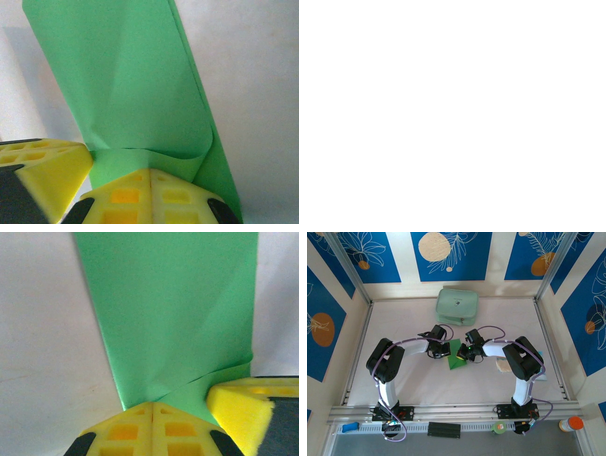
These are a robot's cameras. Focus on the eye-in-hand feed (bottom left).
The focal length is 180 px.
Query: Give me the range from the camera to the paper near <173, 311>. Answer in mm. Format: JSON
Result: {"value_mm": 91}
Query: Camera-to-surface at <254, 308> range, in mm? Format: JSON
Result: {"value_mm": 119}
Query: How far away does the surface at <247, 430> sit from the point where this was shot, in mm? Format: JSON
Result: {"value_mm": 89}
